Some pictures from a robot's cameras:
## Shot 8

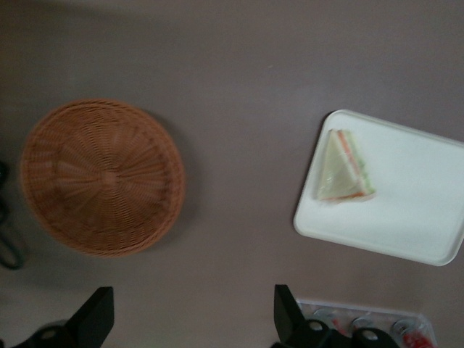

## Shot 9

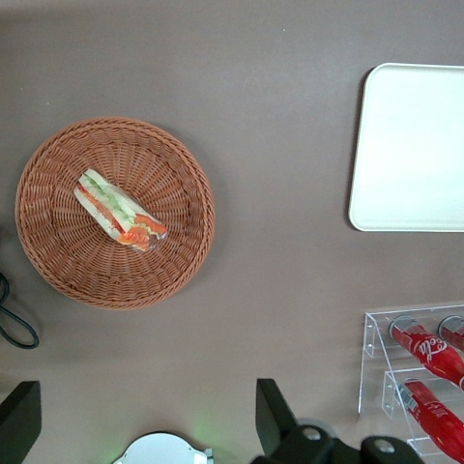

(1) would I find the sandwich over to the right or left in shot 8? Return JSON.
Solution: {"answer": "right"}
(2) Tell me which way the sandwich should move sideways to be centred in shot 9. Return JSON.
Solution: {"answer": "right"}
